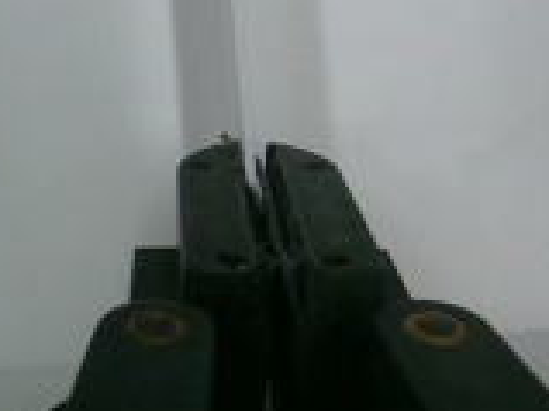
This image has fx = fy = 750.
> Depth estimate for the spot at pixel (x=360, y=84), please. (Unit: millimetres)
around 198 millimetres
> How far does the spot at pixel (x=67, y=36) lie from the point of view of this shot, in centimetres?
around 19.1 centimetres
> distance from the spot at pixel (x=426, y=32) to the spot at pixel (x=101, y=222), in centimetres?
around 9.8 centimetres
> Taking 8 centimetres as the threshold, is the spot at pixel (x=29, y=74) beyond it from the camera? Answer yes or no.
yes
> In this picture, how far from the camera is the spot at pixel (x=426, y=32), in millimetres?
around 199 millimetres
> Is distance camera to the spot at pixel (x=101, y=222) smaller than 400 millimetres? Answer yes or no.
yes
